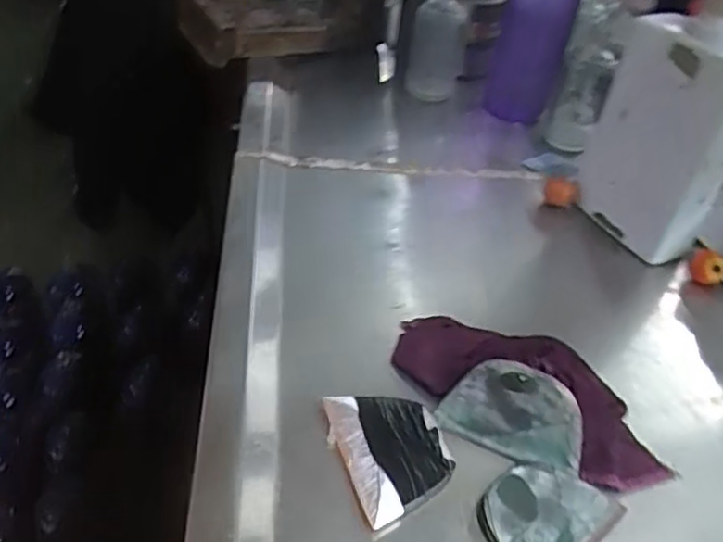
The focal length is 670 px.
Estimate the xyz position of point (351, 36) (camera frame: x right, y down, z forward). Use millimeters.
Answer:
(-12, -290, 838)

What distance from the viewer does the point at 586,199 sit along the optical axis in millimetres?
603

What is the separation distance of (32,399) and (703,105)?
888mm

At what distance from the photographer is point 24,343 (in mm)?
1024

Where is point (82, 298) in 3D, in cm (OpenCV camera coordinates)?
(-44.3, 4.5, 108.5)

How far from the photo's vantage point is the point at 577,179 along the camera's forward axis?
2.068 ft

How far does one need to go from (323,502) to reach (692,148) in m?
0.370

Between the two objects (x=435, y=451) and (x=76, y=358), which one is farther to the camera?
(x=76, y=358)

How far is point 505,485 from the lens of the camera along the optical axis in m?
0.370

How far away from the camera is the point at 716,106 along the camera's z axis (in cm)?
47.5

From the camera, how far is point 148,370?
0.945m

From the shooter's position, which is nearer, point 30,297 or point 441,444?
point 441,444

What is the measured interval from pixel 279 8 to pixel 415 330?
1.674ft

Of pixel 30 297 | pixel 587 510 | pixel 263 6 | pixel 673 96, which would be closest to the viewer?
pixel 587 510

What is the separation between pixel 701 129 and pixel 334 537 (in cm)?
38.4

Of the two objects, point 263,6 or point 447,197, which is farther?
point 263,6

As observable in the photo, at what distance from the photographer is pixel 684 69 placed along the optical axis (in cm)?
49.5

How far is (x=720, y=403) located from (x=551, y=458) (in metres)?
0.149

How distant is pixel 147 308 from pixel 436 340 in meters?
0.713

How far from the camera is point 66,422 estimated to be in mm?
884

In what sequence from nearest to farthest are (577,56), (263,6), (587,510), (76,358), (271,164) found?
(587,510), (271,164), (577,56), (263,6), (76,358)

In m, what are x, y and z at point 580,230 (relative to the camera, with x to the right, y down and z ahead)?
(0.195, -0.036, 0.592)

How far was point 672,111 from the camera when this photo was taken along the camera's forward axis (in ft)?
1.675
